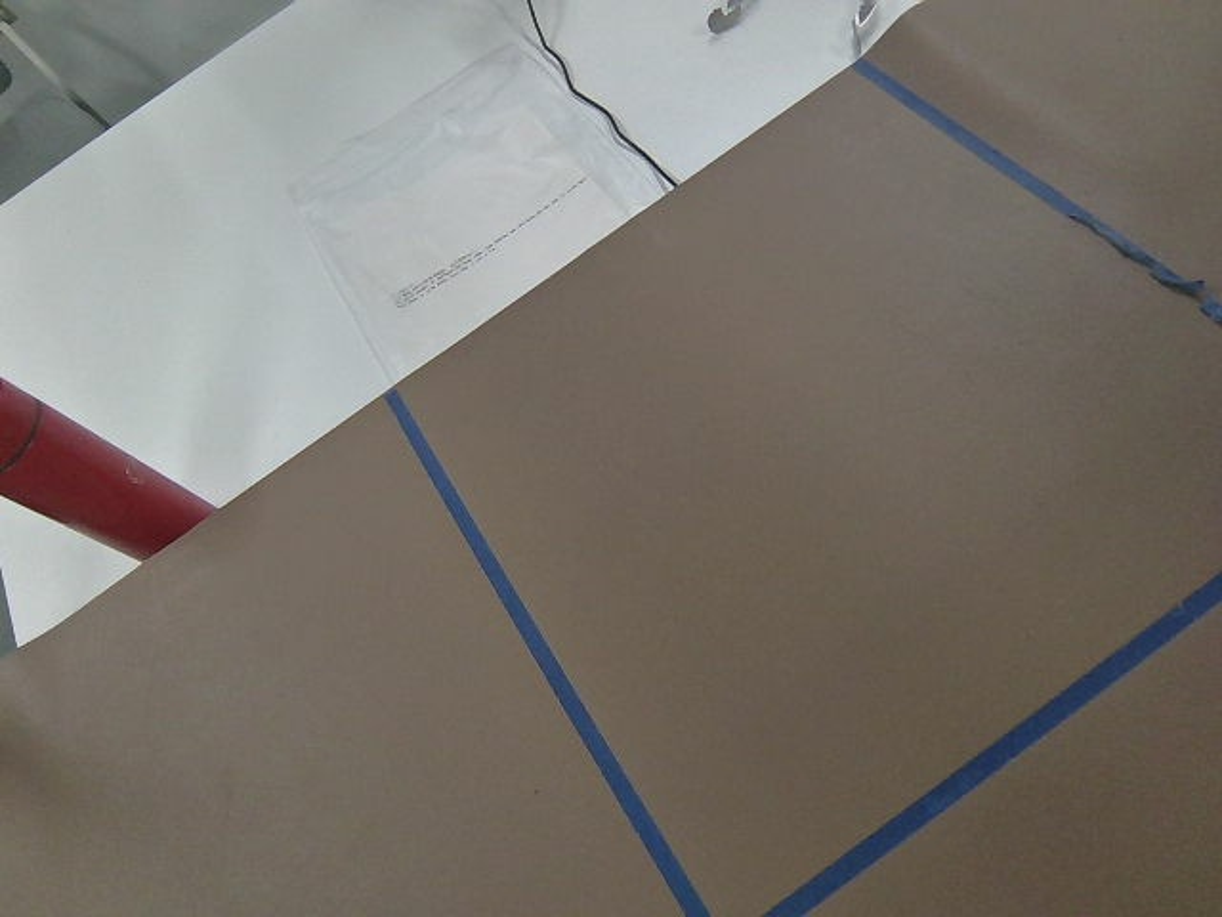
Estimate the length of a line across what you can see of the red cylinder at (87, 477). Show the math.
Real size ~ 6.0 cm
Endpoints: (61, 521), (108, 443)
Size in pixels = sqrt((108 - 61)**2 + (521 - 443)**2) = 91 px
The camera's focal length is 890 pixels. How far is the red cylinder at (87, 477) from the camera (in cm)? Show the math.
Depth = focal length * real size / size in pixels = 890 * 6.0 / 91 = 58.7 cm
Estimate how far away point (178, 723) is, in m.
0.534
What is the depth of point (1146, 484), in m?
0.443
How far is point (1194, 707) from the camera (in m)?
0.395
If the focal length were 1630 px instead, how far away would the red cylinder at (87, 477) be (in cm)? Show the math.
Depth = focal length * real size / size in pixels = 1630 * 6.0 / 91 = 107.5 cm
